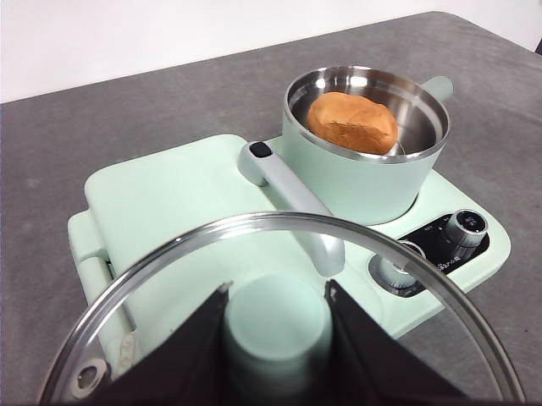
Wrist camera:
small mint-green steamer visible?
yep
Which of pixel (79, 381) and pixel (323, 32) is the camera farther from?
pixel (323, 32)
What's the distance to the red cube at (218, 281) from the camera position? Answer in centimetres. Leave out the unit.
can't see any red cube
